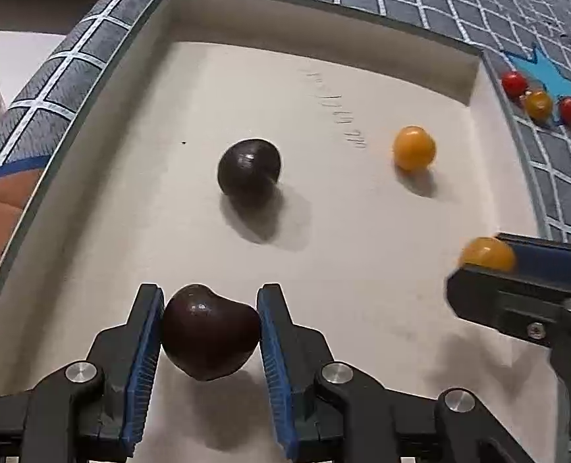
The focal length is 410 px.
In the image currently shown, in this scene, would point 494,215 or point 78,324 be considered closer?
point 78,324

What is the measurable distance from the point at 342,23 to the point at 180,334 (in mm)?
206

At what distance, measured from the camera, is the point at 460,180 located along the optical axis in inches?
8.12

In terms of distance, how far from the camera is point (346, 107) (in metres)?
0.21

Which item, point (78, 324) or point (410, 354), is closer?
point (78, 324)

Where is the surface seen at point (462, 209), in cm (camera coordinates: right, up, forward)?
(9.2, 0.9, 19.6)

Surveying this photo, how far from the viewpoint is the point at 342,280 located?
0.536ft

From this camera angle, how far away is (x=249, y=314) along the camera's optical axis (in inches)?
4.40

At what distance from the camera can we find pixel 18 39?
937 millimetres

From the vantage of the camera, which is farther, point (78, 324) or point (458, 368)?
point (458, 368)

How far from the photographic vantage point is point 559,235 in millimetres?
207

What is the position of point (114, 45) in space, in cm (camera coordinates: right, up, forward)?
(-9.9, 11.0, 20.6)

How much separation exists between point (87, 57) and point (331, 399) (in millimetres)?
214

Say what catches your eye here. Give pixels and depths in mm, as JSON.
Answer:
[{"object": "dark fruit", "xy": [210, 339], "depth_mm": 104}, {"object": "cream tray", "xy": [338, 243], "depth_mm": 172}]

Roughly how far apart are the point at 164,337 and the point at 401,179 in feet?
0.46

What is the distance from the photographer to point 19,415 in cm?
6.3

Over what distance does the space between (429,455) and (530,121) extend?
273 mm

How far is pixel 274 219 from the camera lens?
0.561 feet
